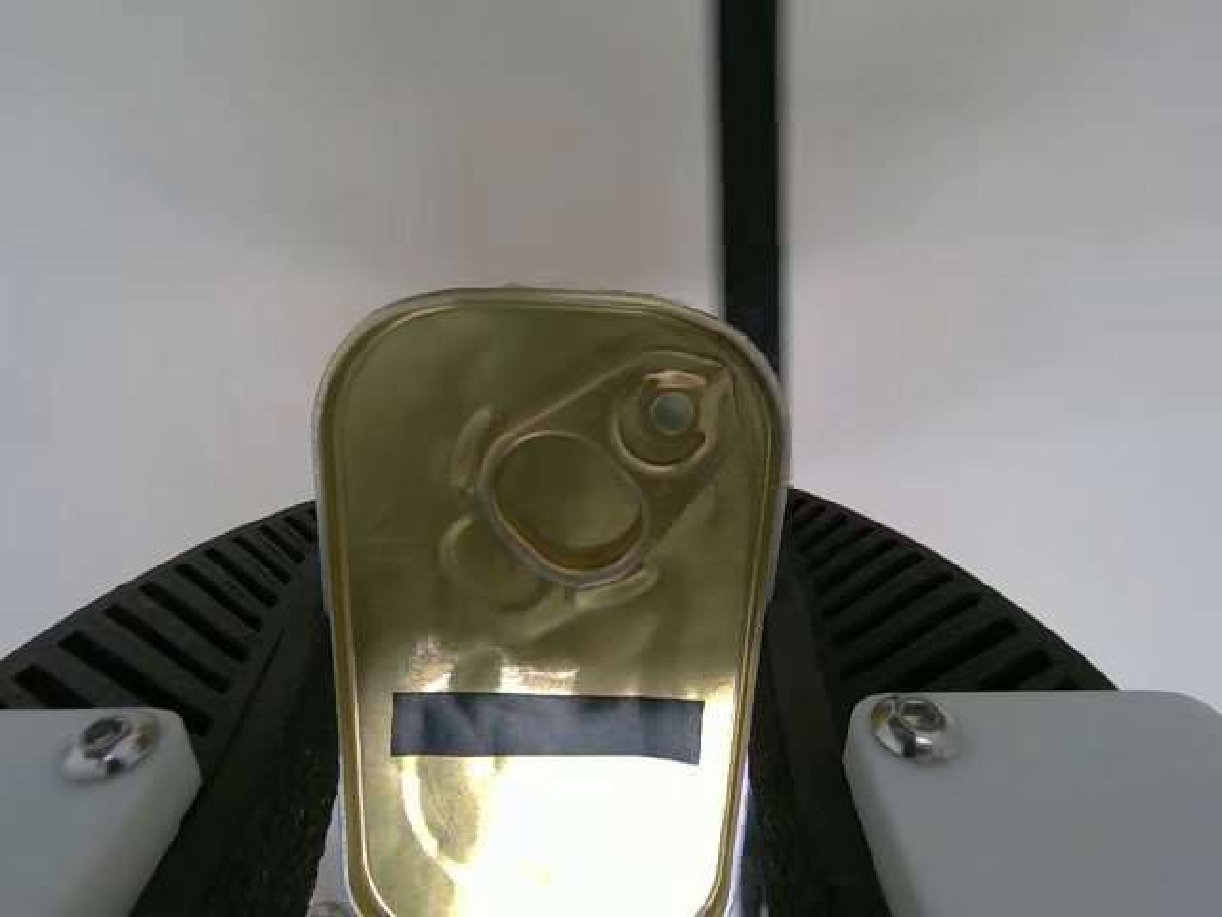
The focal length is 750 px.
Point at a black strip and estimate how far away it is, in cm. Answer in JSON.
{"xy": [434, 725], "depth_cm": 9.3}
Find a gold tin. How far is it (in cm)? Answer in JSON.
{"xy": [554, 469], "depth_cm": 8.7}
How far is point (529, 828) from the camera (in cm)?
9.5
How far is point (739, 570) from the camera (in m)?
0.09
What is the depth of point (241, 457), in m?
0.23
